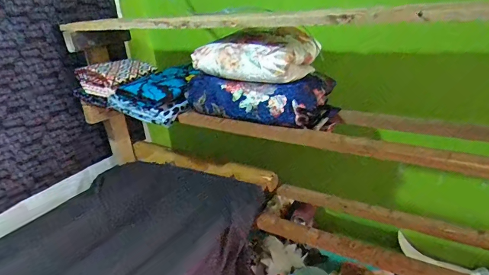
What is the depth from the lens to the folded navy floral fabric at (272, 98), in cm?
80.2
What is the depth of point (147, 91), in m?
0.860
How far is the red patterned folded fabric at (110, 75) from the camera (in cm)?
100.1
